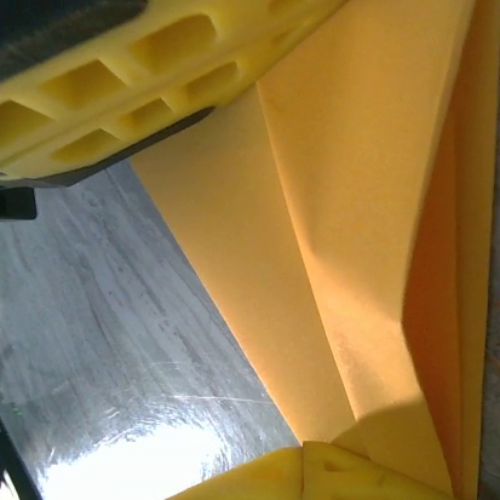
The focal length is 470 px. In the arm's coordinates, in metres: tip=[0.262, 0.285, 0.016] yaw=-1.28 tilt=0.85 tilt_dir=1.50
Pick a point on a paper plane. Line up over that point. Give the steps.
Paper plane: pixel (357, 217)
Spot straight below the gripper: (317, 461)
Offset right in the picture ≈ 0.016 m
Offset up in the picture ≈ 0.050 m
Picture right, in the arm's axes = (cos(yaw), sin(yaw)) = (cos(-1.28), sin(-1.28)) = (0.287, -0.958)
Picture up, in the arm's axes = (-sin(yaw), cos(yaw)) = (0.958, 0.287)
Move = offset right * picture right + offset up * picture up = 0.016 * (0.287, -0.958) + 0.050 * (0.958, 0.287) = (0.052, -0.001) m
New position = tip + move = (0.262, 0.285) + (0.052, -0.001) = (0.314, 0.284) m
Length of the move = sqrt(0.052^2 + (-0.001)^2) = 0.052 m
Lined up already (within 0.02 m)? 0.052 >= 0.02, so no
